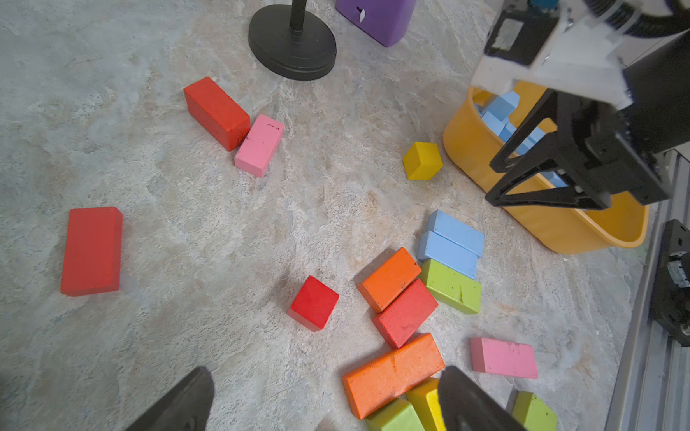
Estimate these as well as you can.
Question: Between the red cube at <315, 304> and the surface at <373, 25>, which is nearer the lens?
Answer: the red cube at <315, 304>

Question: Next: depth of the surface at <108, 188> minus depth of the surface at <61, 399>. I need it in m.
Answer: 0.056 meters

Question: Depth to the long orange brick at <393, 373>, please. I need it in m.
Answer: 0.207 meters

Question: I want to know how far the surface at <37, 101> is from the camera. I need it in m.
Answer: 0.215 meters

